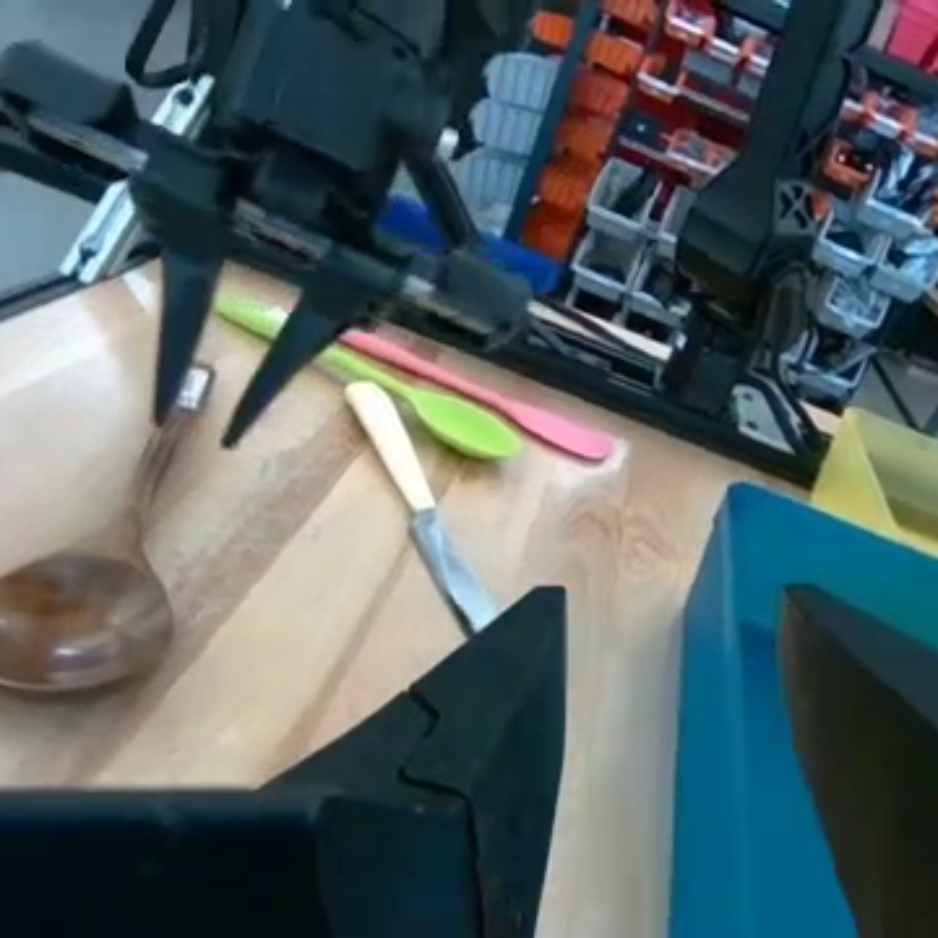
Query: Is the green spoon located at (459,420) to the left of the fingers? Return a boolean.
Result: true
Query: In the camera's frame, what displacement brings the wooden spoon located at (58,629) to where the knife located at (371,405) is? Give left/right, up/down and forward/back. [centimetres] Round it.
Result: 4 centimetres to the right, 8 centimetres up, 19 centimetres forward
Query: The wooden spoon located at (58,629) stays put while the green spoon located at (459,420) is moved to it. Is that move closer to the camera or farther from the camera?
Result: closer
Query: Is the green spoon located at (459,420) located up or down from the wooden spoon located at (58,629), as seen in the picture?
Result: up
